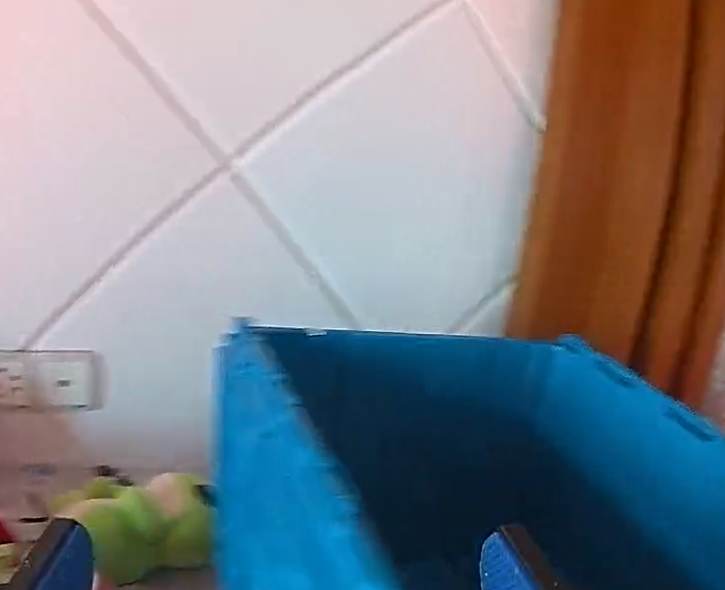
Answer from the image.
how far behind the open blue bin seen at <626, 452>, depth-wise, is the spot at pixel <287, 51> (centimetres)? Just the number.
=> 16.8
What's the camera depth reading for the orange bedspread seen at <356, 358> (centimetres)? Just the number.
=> not in frame
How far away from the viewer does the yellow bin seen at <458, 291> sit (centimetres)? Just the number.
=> can't see any yellow bin
